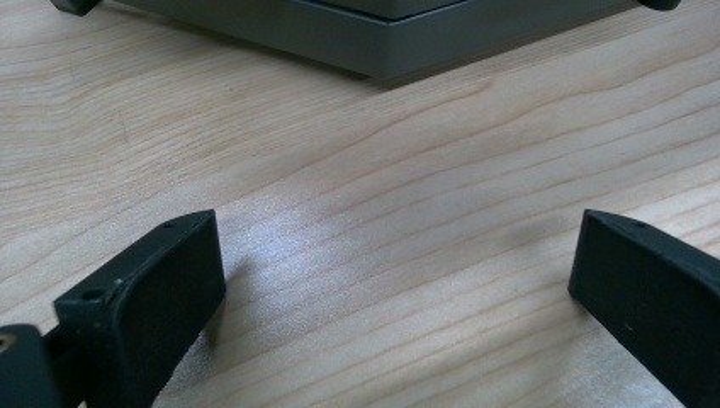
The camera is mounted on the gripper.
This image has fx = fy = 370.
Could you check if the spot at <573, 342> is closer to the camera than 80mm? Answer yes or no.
no
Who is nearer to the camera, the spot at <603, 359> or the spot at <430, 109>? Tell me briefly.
The spot at <603, 359> is closer to the camera.
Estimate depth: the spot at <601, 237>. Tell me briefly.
Around 82mm.
